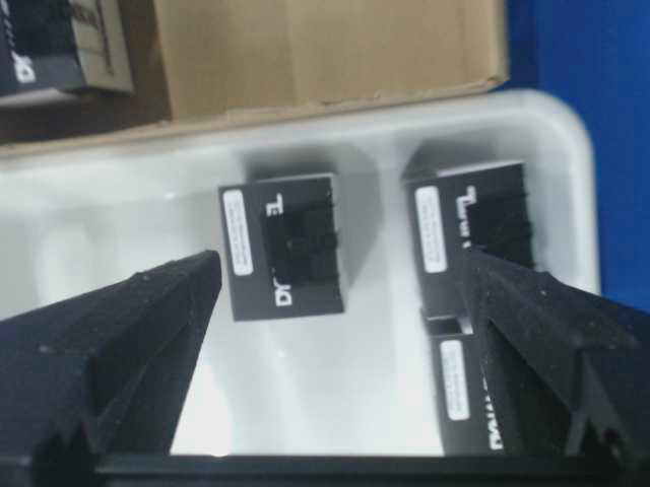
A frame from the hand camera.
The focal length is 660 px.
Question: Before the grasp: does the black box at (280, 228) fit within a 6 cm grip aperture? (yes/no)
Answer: yes

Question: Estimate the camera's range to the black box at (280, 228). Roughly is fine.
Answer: about 27 cm

